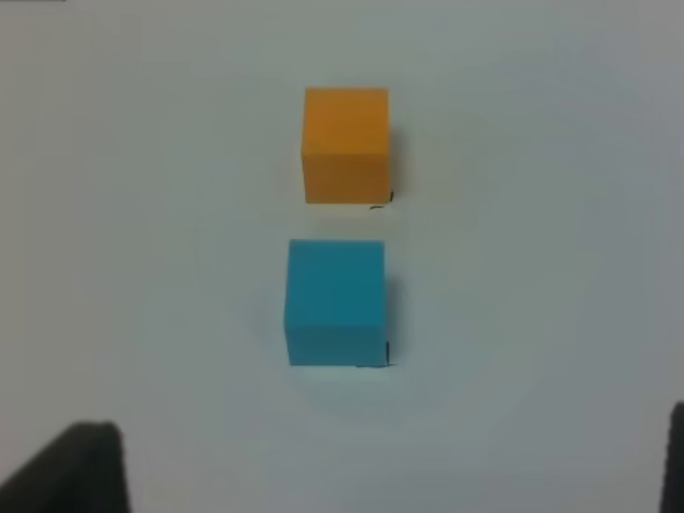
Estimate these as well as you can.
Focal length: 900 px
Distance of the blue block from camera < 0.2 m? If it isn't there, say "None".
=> No.
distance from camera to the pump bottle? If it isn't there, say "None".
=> None
